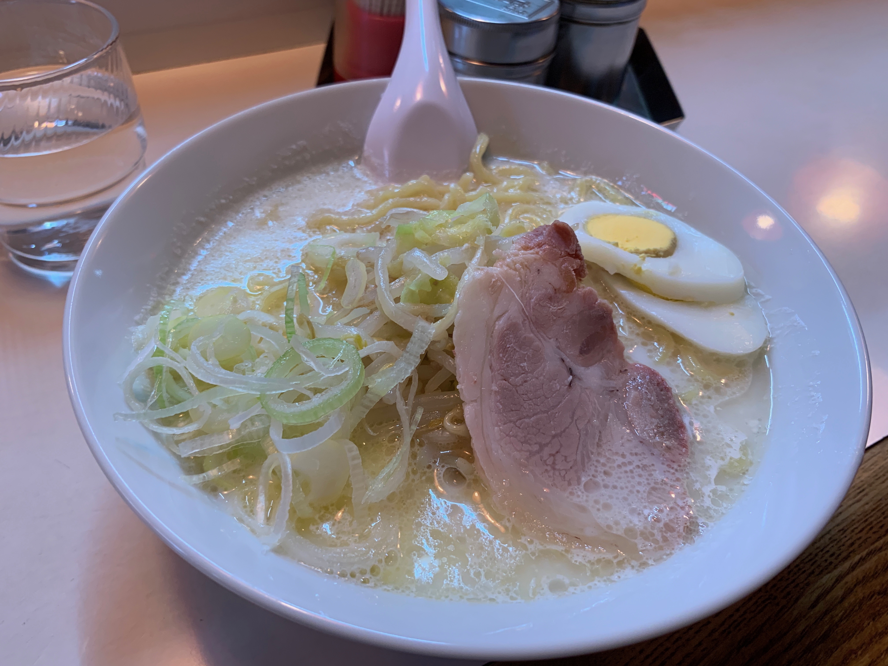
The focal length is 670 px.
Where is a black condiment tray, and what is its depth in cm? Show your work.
Location: (631, 94)
Opposite edges: (322, 62), (674, 91)
Size in pixels = sqrt((674 - 322)^2 + (91 - 62)^2) = 353 px
True size: about 16.6 cm
Depth = focal length * true size / size in pixels = 670 * 16.6 / 353 = 31.5 cm
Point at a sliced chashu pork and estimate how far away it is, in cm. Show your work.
Location: (567, 405)
Opposite edges: (498, 261), (639, 554)
Size in pixels = sqrt((639 - 498)^2 + (554 - 261)^2) = 325 px
True size: about 8.5 cm
Depth = focal length * true size / size in pixels = 670 * 8.5 / 325 = 17.5 cm
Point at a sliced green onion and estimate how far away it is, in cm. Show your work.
Location: (325, 395)
Opposite edges: (270, 415), (358, 353)
Size in pixels = sqrt((358 - 270)^2 + (415 - 353)^2) = 108 px
True size: about 2.6 cm
Depth = focal length * true size / size in pixels = 670 * 2.6 / 108 = 16.1 cm
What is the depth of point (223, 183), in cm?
23.1
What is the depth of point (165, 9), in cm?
29.6
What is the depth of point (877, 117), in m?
0.343
